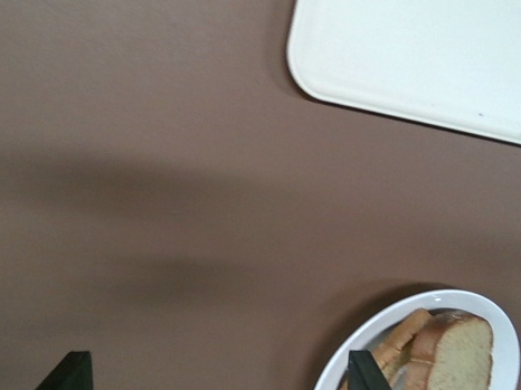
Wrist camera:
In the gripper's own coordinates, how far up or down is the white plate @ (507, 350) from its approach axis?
Down: 100 mm.
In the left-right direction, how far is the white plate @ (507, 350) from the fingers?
Right: 248 mm.
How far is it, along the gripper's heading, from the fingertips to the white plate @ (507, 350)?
223 mm.
